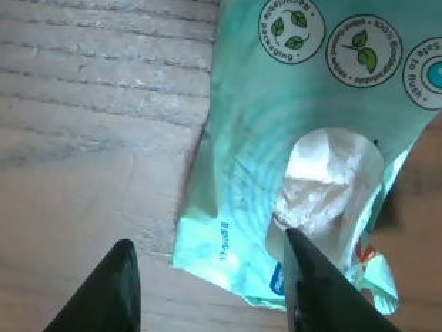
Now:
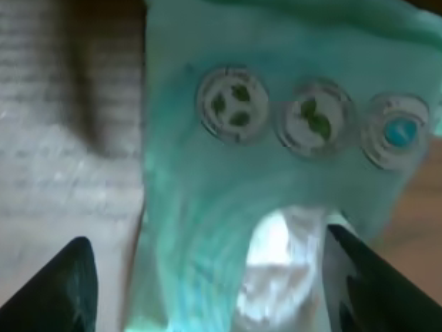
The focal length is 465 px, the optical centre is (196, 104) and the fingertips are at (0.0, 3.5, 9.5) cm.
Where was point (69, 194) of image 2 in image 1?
[146, 98]
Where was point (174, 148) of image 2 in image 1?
[237, 64]
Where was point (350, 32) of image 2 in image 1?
out of view
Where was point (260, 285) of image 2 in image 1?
[299, 196]
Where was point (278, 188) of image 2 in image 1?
[321, 110]
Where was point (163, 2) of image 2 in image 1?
out of view
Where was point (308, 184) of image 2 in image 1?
[348, 110]
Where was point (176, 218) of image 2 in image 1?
[232, 126]
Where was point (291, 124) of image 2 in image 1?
[340, 53]
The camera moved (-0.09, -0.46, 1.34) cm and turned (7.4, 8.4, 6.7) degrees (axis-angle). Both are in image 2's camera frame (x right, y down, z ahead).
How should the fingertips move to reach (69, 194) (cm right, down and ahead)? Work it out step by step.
Match in image 1: (146, 98)
Lens distortion: small
Without the rotation = (146, 98) rotated by (-7.4, -8.4, -6.7) degrees = (78, 169)
Disparity in y = 169 - 194 = -25 px
Pixels from centre = 169 - 104 = 65 px
Depth = (focal length · move down - pixels from centre · move ahead) / disparity = (465 · (-0.46) - 65 · 1.34) / (-25) = (-213.9 - 87.1) / (-25) = -301 / (-25) = 12.0 cm
Right of the camera = (x - centre x) · depth / focal length = (69 - 196) · 12.0 / 465 = -3.3 cm
Down from the camera = (y - centre y) · depth / focal length = (194 - 104) · 12.0 / 465 = 2.3 cm
From the fingertips = (right, down, depth) - fingertips = (-3.3, 2.3, 12.0) - (0.0, 3.5, 9.5) = (-3.3, -1.2, 2.5) cm
Would the fingertips close on that exact spot? no
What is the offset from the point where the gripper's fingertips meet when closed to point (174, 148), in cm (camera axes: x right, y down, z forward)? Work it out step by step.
Match in image 1: (237, 64)
Lens distortion: small
Without the rotation = (237, 64) rotated by (-7.4, -8.4, -6.7) degrees = (167, 124)
Disparity in y = 124 - 148 = -24 px
Pixels from centre = 124 - 104 = 20 px
Depth = (focal length · move down - pixels from centre · move ahead) / disparity = (465 · (-0.46) - 20 · 1.34) / (-24) = (-213.9 - 26.8) / (-24) = -240.7 / (-24) = 10.0 cm
Right of the camera = (x - centre x) · depth / focal length = (174 - 196) · 10.0 / 465 = -0.5 cm
Down from the camera = (y - centre y) · depth / focal length = (148 - 104) · 10.0 / 465 = 0.9 cm
From the fingertips = (right, down, depth) - fingertips = (-0.5, 0.9, 10.0) - (0.0, 3.5, 9.5) = (-0.5, -2.6, 0.5) cm
Would the fingertips close on that exact spot? no
